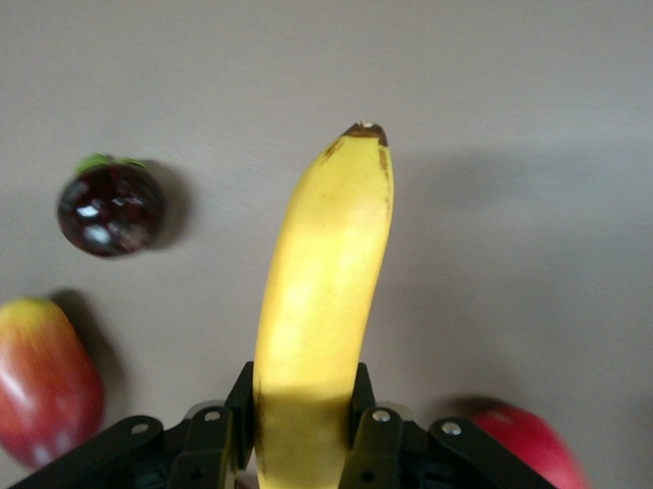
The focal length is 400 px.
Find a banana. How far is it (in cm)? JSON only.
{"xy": [321, 306], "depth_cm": 12.4}
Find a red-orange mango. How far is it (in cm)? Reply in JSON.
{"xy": [41, 383], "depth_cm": 24.8}
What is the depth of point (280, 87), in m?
0.258
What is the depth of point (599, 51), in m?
0.243
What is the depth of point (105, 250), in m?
0.236
